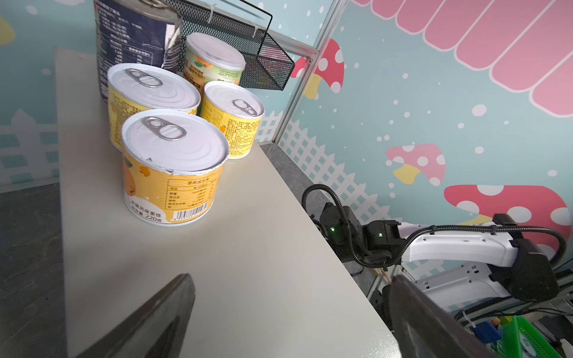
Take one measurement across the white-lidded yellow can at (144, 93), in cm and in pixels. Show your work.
True span ≈ 7.6 cm
Endpoints: (109, 112), (180, 76)
Span in the image = √((180 − 109)² + (112 − 76)²) = 80 px
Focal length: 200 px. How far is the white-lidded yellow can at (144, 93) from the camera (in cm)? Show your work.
Distance from the camera = focal length × true span / span in the image = 200 × 7.6 / 80 = 19.0 cm
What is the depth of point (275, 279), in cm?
18.1
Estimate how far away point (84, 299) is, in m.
0.119
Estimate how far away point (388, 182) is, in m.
0.786
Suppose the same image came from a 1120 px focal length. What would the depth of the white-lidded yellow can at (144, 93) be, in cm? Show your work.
Distance from the camera = focal length × true span / span in the image = 1120 × 7.6 / 80 = 106.4 cm
